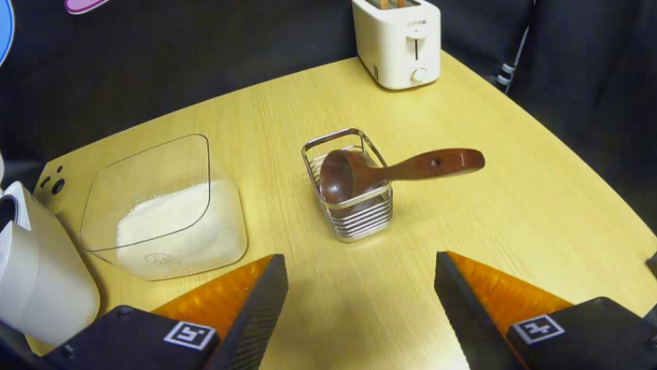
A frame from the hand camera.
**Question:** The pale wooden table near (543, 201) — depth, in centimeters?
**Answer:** Measured from the camera, the pale wooden table near (543, 201) is 33.4 centimeters away.

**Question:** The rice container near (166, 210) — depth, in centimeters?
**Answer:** Measured from the camera, the rice container near (166, 210) is 39.4 centimeters away.

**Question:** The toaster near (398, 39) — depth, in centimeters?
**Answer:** Measured from the camera, the toaster near (398, 39) is 42.5 centimeters away.

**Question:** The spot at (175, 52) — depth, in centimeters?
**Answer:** Measured from the camera, the spot at (175, 52) is 47.2 centimeters away.

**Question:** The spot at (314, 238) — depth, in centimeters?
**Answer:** Measured from the camera, the spot at (314, 238) is 37.1 centimeters away.

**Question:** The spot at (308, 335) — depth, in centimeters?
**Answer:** Measured from the camera, the spot at (308, 335) is 29.1 centimeters away.

